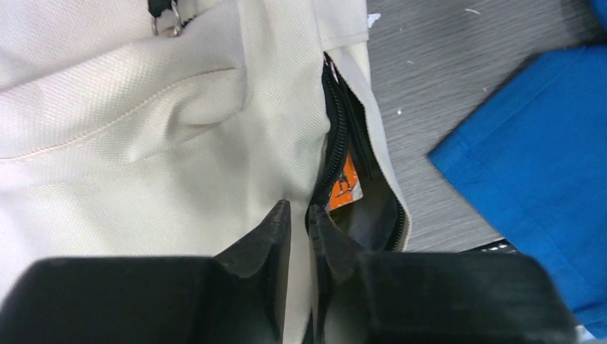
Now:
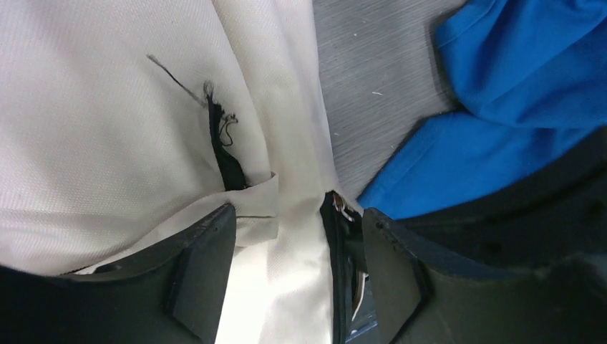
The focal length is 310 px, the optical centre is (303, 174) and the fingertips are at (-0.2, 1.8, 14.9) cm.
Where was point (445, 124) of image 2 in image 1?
[572, 59]
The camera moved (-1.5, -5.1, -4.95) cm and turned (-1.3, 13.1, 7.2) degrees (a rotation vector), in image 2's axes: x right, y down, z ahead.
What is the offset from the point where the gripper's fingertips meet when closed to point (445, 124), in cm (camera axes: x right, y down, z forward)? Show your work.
Same point in image 1: (572, 59)
Lens distortion: small
Without the rotation = (572, 59) rotated by (1.3, -13.1, -7.2) degrees = (455, 44)
Disparity in y = 44 − 124 = -80 px
Pixels from centre = 44 − 174 = -130 px
Depth = (focal length × move down − pixels from centre × move ahead) / disparity = (310 × (-5.1) − (-130) × (-4.95)) / (-80) = (-1581 − 643.5) / (-80) = -2224.5 / (-80) = 27.8 cm
Right of the camera ≈ 12.9 cm
Down from the camera ≈ -4.5 cm
From the fingertips = (right, down, depth) − fingertips = (12.9, -4.5, 27.8) − (-0.2, 1.8, 14.9) = (13.1, -6.3, 12.9) cm
Between the fingers? no
